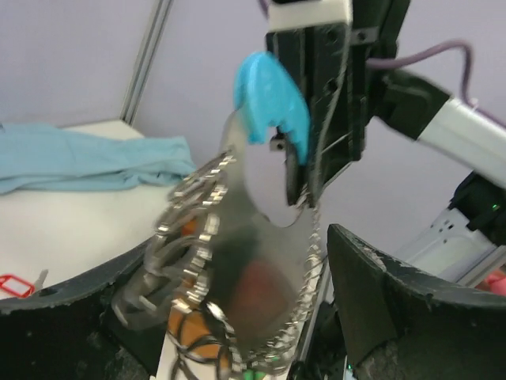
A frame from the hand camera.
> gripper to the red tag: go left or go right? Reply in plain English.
Measured against the claw, the red tag lies left.
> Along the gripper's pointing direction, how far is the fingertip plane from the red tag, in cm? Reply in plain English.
The remaining forward travel before the fingers are even with the red tag is 8.2cm.
